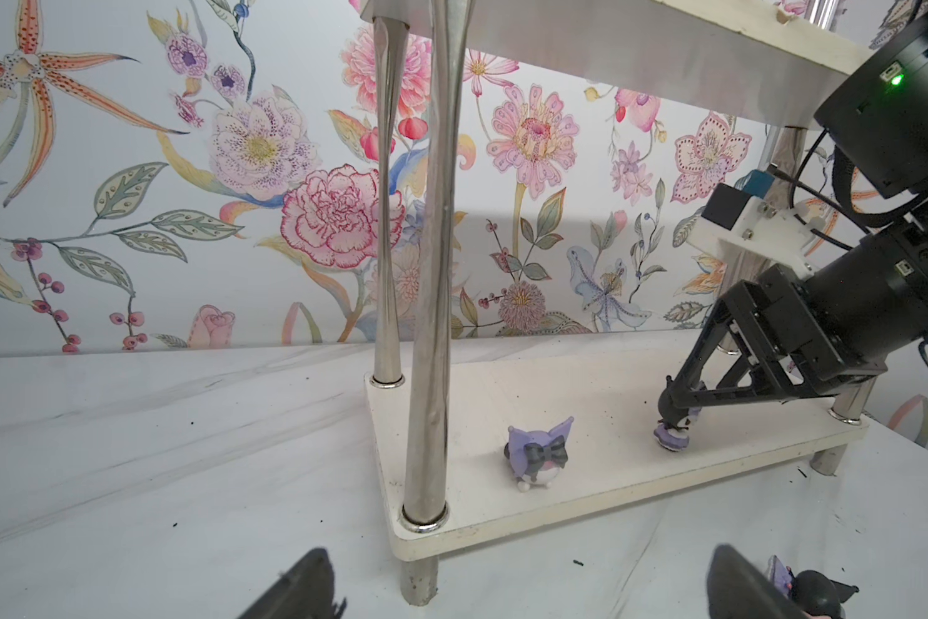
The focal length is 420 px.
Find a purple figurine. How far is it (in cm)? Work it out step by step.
Location: (534, 450)
Opposite edges: (537, 430), (547, 486)
Apparent size = √((547 - 537)² + (486 - 430)²) = 57 px
True size ≈ 3.6 cm
Depth = focal length × true size / apparent size = 420 × 3.6 / 57 = 26.5 cm
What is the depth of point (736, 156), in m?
0.80
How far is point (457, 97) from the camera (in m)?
0.18
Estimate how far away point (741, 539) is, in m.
0.37
